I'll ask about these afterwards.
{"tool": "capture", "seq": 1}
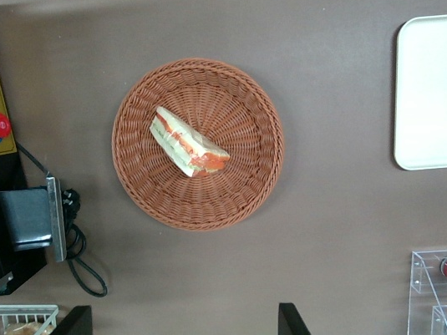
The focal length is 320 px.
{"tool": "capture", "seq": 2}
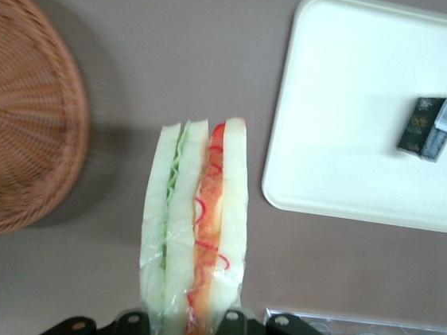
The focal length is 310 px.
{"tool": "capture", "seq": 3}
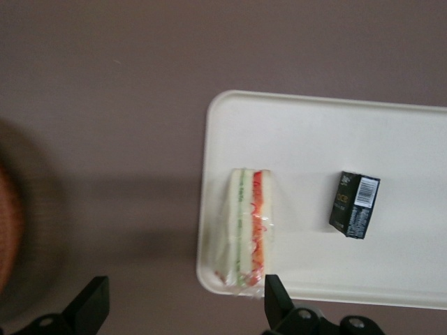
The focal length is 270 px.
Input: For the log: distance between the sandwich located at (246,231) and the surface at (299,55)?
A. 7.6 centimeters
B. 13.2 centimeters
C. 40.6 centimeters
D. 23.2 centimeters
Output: D
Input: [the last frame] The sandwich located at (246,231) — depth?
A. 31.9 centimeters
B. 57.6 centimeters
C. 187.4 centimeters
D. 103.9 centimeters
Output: A
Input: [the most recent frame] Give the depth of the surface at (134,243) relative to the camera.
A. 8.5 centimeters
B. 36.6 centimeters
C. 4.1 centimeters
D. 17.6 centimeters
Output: B
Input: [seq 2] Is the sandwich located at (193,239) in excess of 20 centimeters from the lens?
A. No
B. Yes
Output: A
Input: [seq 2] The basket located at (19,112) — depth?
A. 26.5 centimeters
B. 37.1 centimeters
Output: B
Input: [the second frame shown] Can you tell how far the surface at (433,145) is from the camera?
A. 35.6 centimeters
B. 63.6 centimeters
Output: A
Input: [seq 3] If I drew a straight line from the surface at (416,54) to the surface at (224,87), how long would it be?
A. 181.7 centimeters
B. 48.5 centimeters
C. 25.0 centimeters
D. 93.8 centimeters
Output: C
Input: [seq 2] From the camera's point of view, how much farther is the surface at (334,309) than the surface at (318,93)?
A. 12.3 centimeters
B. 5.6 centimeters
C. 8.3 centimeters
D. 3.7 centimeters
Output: C
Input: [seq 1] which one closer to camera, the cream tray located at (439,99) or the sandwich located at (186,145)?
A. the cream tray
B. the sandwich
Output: B
